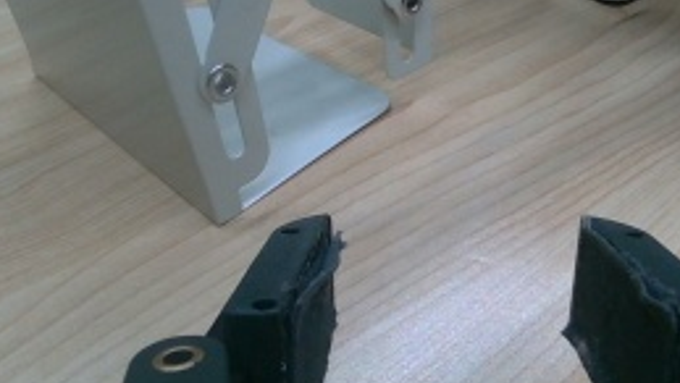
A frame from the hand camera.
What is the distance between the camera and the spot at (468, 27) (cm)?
The camera is separated from the spot at (468, 27) by 27.0 cm.

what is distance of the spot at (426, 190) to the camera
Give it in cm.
The z-distance from the camera to the spot at (426, 190) is 19.2 cm.

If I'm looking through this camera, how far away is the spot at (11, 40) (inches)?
The camera sees the spot at (11, 40) at a depth of 11.4 in.

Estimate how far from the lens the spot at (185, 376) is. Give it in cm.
From the viewpoint of this photo, the spot at (185, 376) is 6.6 cm away.

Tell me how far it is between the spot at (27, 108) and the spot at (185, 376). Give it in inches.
Between the spot at (27, 108) and the spot at (185, 376), the distance is 8.5 in.

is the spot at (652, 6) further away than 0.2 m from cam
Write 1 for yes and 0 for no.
1

